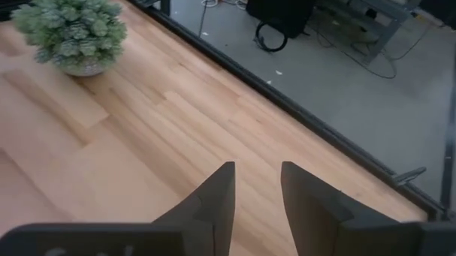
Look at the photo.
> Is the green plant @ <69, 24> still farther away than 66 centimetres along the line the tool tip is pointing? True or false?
False
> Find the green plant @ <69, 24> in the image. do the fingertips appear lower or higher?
Lower
